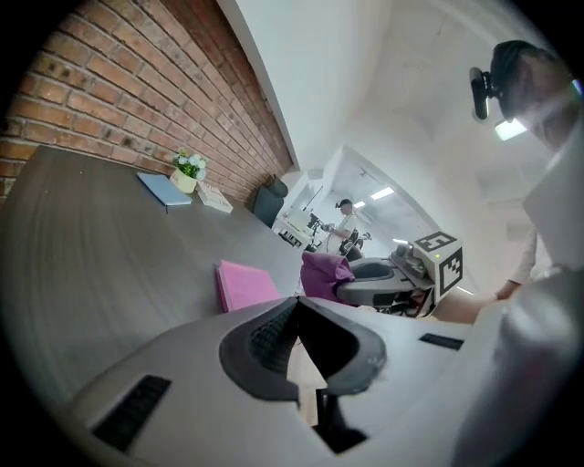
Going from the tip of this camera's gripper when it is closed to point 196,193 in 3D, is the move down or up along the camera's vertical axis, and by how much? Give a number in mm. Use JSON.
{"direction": "up", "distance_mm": 239}

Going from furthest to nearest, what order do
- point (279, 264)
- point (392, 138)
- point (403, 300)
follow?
point (392, 138), point (279, 264), point (403, 300)

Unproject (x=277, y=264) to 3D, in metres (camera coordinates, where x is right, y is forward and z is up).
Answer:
(-0.076, 0.608, -0.160)

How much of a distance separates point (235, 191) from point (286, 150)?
0.672 m

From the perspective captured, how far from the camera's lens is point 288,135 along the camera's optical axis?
3.106 feet

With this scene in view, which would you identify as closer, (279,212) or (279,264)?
(279,264)

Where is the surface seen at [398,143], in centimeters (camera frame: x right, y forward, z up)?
(149.0, 151.8, 124.2)

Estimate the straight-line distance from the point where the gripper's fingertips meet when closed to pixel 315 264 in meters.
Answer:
0.071

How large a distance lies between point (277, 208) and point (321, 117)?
42.84 inches

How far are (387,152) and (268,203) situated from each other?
176.3cm

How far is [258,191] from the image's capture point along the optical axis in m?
1.280

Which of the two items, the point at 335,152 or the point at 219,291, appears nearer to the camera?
the point at 219,291

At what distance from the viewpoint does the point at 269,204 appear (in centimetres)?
147.8

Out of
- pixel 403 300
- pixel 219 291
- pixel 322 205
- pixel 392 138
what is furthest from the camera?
pixel 322 205

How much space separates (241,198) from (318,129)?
105.6 cm

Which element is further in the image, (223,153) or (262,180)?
(262,180)

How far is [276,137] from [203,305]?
1241 mm

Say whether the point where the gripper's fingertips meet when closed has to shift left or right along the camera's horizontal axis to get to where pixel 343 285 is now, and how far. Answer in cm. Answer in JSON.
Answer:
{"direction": "right", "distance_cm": 5.5}

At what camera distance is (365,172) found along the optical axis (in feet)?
10.960

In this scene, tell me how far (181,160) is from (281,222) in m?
1.500

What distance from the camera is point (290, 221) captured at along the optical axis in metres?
1.999

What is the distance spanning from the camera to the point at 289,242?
165.9 cm

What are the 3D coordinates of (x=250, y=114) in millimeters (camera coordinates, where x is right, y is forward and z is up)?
(-267, 666, 695)

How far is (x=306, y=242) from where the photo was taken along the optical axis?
1.895 metres

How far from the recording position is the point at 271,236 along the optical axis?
2.956 feet

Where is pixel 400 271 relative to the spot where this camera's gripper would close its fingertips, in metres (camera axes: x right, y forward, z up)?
(0.146, 0.058, -0.008)

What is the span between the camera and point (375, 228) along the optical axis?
15.904 ft
